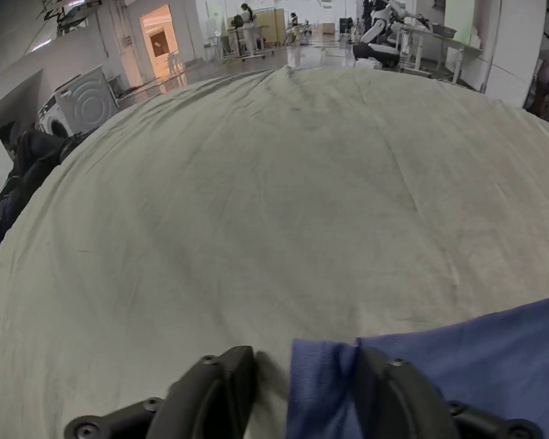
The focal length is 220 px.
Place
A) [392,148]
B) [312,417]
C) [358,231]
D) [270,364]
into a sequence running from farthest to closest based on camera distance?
[392,148], [358,231], [270,364], [312,417]

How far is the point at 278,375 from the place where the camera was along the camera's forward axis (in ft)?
0.31

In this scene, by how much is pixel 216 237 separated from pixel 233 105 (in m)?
0.29

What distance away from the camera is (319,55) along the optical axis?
141.76 inches

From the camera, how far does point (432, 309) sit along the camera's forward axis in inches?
3.77

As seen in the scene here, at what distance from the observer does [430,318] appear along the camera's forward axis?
9.3 centimetres

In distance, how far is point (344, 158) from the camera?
20.1 cm

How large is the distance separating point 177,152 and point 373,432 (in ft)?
1.04

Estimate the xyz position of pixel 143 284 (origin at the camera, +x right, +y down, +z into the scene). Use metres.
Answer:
(-0.095, 0.043, 0.141)

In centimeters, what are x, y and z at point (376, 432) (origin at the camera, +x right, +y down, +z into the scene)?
(3.8, 8.3, 5.5)

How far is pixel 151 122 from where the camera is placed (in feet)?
1.35

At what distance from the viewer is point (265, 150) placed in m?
0.23

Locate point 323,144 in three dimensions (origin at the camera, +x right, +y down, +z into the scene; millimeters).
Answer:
(49, -79, 223)

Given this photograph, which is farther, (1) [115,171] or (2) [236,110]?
(2) [236,110]

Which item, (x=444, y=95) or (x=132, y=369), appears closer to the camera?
(x=132, y=369)

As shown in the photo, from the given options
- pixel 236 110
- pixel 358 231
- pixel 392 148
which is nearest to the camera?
pixel 358 231

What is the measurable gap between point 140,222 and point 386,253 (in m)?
0.20

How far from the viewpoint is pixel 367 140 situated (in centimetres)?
22.1

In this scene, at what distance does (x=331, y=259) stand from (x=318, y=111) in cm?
23.8

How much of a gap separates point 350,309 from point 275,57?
16.422 feet

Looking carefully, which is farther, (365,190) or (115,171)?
(115,171)

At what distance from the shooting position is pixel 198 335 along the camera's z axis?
111mm

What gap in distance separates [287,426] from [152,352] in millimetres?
87
